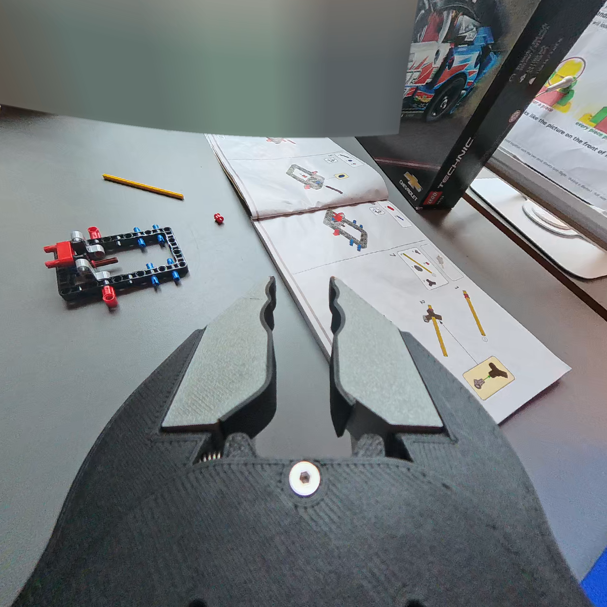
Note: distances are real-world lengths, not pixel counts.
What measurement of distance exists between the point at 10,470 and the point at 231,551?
17.6 centimetres

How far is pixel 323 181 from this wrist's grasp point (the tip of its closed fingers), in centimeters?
23.6

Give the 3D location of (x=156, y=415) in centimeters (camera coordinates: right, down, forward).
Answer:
(-3.8, 2.9, 6.5)

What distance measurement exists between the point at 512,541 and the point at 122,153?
434 mm

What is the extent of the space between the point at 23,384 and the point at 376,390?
0.212m

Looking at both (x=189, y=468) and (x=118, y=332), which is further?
(x=118, y=332)

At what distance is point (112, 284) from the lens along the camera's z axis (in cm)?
19.6

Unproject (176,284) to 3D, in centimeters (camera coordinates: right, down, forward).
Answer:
(-10.8, -1.7, 21.7)

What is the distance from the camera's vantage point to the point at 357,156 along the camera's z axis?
0.419 metres

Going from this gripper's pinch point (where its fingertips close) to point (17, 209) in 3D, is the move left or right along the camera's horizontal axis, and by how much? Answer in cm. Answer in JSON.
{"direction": "left", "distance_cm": 26.3}

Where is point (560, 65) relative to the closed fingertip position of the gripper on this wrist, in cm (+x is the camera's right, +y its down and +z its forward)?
(29.8, -26.1, 14.1)

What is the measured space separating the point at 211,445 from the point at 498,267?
365 millimetres

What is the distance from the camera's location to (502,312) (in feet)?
0.843

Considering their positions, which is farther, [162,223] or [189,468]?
[162,223]

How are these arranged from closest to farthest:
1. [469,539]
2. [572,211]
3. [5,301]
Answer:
[469,539] < [5,301] < [572,211]

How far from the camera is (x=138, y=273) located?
0.207 metres

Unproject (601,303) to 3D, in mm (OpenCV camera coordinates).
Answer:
(353, 0, 302)

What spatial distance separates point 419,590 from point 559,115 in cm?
45.8

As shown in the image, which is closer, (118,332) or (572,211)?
(118,332)

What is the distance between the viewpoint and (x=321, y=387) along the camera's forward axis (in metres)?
0.186

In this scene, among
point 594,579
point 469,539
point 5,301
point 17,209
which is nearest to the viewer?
point 469,539

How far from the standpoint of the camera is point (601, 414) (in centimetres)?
21.3

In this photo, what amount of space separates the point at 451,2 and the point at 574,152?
0.209 m

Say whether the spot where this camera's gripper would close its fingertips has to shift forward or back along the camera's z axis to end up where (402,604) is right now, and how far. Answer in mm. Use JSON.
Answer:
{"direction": "back", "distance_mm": 116}

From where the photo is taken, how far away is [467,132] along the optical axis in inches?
10.85

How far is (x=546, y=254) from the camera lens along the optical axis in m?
0.345

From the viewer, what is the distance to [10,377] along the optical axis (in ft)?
0.516
